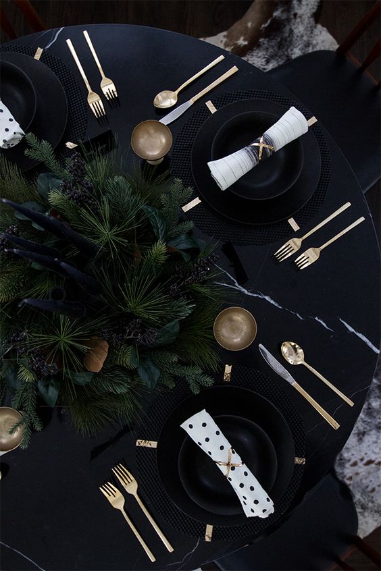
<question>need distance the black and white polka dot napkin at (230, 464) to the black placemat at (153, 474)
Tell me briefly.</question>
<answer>Straight line: 0.17 m.</answer>
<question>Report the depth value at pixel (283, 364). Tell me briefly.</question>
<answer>It's roughly 1.60 m from the lens.</answer>
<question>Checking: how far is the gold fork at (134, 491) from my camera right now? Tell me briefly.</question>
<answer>Estimated at 1.57 m.</answer>
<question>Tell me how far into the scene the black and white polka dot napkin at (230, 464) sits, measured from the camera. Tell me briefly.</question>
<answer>1.51 m or so.</answer>
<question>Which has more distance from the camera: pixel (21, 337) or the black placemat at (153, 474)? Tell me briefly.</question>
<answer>The black placemat at (153, 474).</answer>
